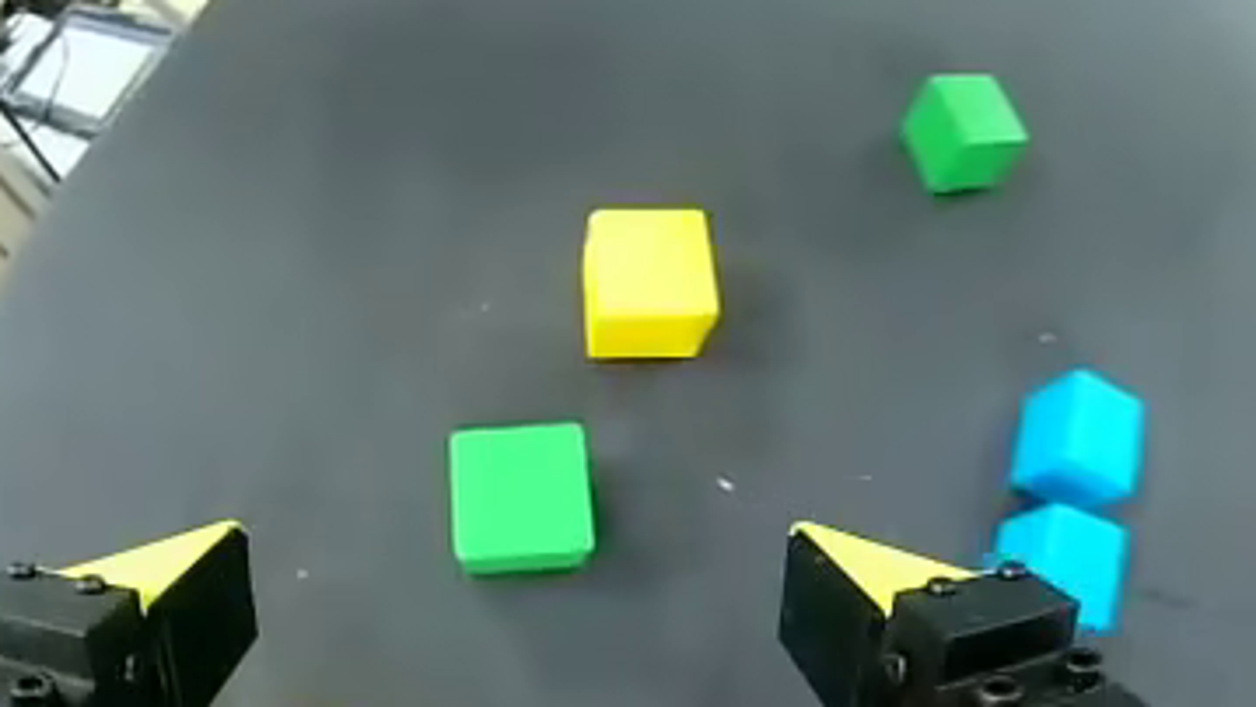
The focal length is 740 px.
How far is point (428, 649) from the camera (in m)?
0.17
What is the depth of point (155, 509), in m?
0.18
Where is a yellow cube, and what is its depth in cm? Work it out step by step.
Pixel: (648, 257)
Opposite edges: (652, 211), (652, 358)
Apparent size = 358 − 211 = 147 px
Actual size ≈ 3.9 cm
Distance = focal length × actual size ÷ apparent size = 740 × 3.9 ÷ 147 = 19.6 cm
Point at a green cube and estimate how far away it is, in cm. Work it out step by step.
Pixel: (516, 477)
Opposite edges: (454, 502), (591, 496)
Apparent size = √((591 − 454)² + (502 − 496)²) = 137 px
Actual size ≈ 3.0 cm
Distance = focal length × actual size ÷ apparent size = 740 × 3.0 ÷ 137 = 16.2 cm
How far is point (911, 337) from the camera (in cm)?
20.9
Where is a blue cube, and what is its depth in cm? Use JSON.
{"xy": [1075, 456], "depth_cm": 16.1}
